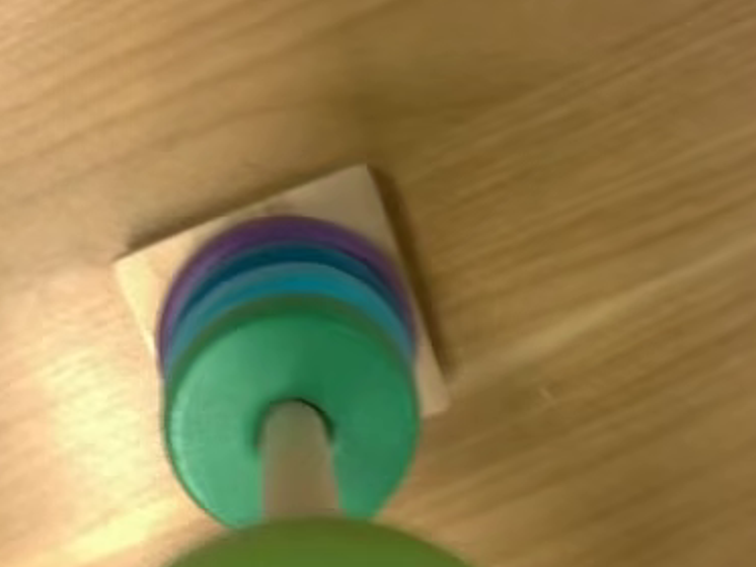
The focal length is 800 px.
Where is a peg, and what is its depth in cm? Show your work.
Position in the image: (298, 462)
Endpoints: (261, 463), (330, 457)
Span in pixels = sqrt((330 - 261)^2 + (463 - 457)^2) = 69 px
Physical span: about 1.3 cm
Distance = focal length * physical span / span in pixels = 800 * 1.3 / 69 = 15.1 cm
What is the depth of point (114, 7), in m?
0.238
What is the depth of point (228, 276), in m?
0.201
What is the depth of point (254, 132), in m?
0.251
